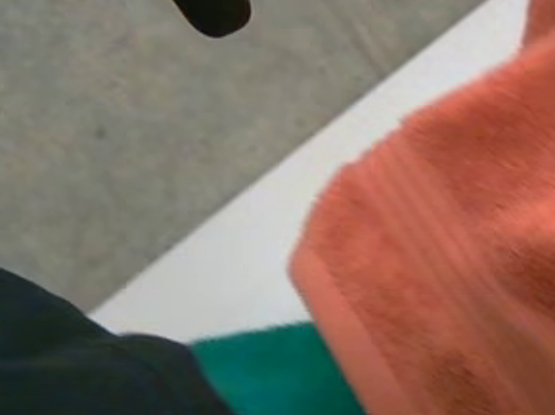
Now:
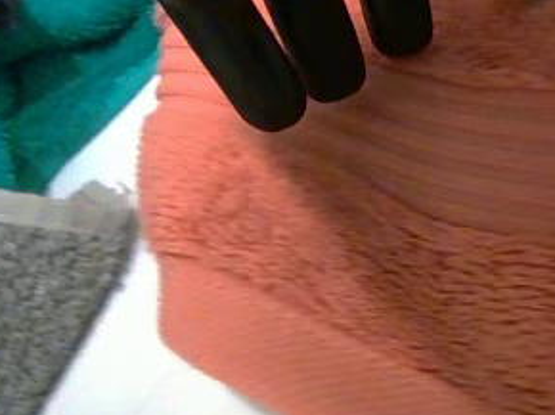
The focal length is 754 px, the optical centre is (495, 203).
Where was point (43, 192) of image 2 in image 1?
out of view
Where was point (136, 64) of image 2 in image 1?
out of view
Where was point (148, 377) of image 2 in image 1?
out of view
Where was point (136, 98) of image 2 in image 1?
out of view
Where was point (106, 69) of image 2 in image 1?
out of view
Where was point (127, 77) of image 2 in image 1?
out of view
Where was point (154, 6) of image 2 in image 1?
out of view
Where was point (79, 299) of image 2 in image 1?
out of view
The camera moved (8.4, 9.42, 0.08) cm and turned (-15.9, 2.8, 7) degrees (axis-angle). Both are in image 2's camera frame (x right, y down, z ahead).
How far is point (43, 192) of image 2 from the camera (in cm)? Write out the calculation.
Same point in image 1: out of view, so can't triangulate
Depth by eye ≈ 25.3 cm
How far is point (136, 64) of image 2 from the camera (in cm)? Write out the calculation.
Same point in image 1: out of view, so can't triangulate
Depth by eye ≈ 26.7 cm
